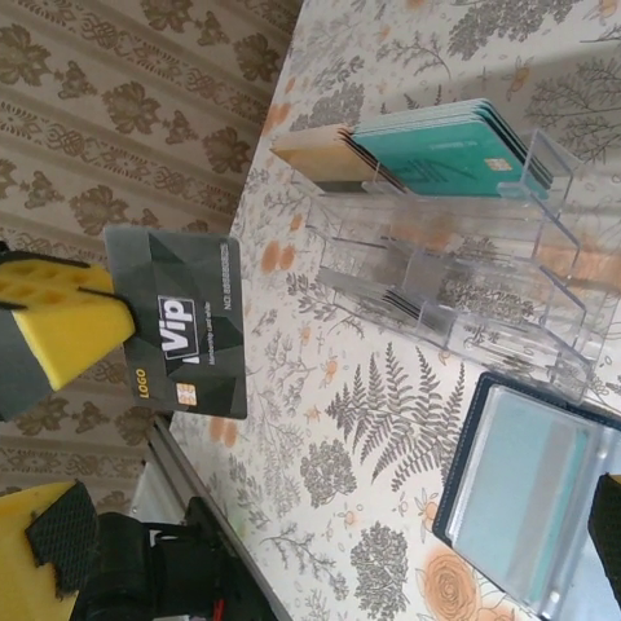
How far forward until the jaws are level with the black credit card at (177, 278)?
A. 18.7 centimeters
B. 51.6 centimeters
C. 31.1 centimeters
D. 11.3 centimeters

D. 11.3 centimeters

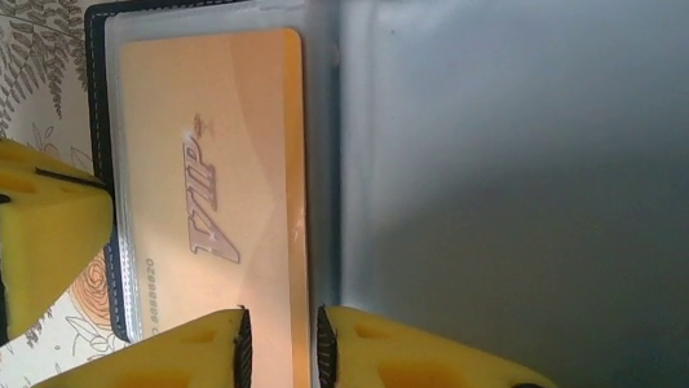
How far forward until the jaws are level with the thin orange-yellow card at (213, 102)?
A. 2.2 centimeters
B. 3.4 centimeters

B. 3.4 centimeters

